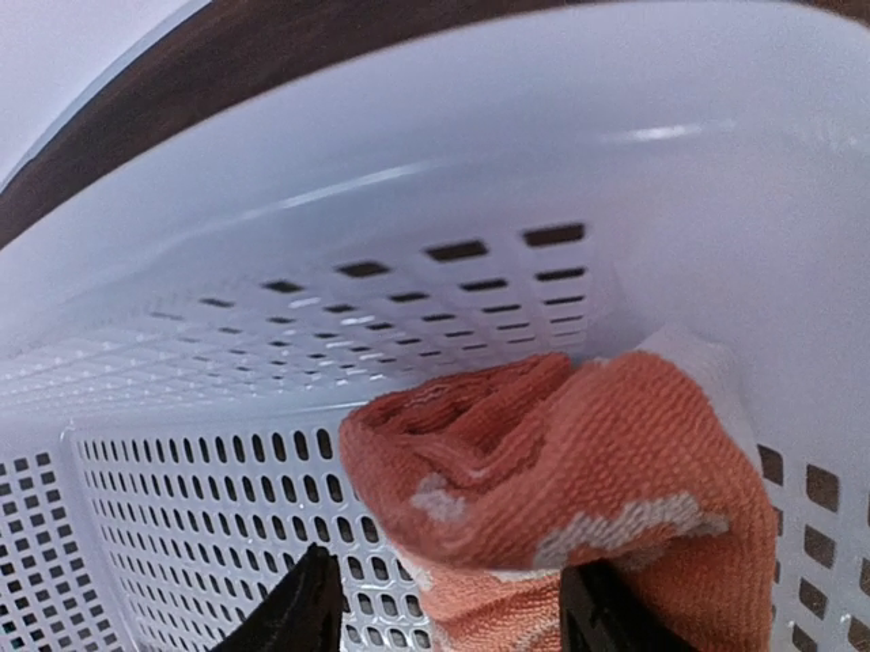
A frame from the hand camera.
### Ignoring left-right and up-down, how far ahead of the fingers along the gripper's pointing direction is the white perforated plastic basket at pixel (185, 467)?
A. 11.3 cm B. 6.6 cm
B.

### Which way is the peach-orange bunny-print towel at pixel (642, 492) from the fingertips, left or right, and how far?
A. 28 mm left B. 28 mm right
B.

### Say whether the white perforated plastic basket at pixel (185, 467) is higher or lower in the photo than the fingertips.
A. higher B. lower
A.

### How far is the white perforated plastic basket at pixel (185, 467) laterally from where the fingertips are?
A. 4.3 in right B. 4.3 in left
B.

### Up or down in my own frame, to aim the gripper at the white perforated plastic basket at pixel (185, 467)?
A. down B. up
A.

